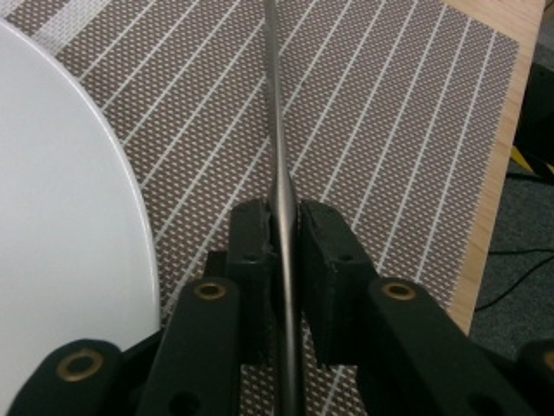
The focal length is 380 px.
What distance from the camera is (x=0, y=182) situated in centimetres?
9.5

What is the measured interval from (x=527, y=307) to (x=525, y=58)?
0.834 m

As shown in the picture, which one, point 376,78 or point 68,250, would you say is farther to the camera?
point 376,78

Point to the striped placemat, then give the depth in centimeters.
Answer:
[366,111], 14.3 centimeters

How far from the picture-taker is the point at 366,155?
0.447 feet

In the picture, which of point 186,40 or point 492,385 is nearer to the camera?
point 492,385

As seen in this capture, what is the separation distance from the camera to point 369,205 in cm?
12.9

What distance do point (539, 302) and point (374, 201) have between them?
3.015ft

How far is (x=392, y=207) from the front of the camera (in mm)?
131

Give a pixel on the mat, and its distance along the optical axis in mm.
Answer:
(193, 127), 123 mm

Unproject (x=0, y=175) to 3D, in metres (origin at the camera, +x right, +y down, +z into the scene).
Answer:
(-0.075, -0.009, 0.096)

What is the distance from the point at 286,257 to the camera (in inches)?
3.62

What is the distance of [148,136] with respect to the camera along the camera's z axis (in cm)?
11.8

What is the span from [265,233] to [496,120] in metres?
0.123

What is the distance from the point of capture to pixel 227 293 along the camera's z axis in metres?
0.067

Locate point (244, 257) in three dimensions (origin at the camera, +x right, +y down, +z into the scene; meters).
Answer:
(-0.007, 0.010, 0.076)

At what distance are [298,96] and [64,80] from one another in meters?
0.077

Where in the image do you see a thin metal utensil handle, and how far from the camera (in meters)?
(281, 163), 0.115 meters

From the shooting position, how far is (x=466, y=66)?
165mm

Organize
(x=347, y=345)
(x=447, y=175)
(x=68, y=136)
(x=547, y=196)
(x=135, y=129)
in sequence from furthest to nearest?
(x=547, y=196) > (x=447, y=175) > (x=135, y=129) > (x=68, y=136) > (x=347, y=345)
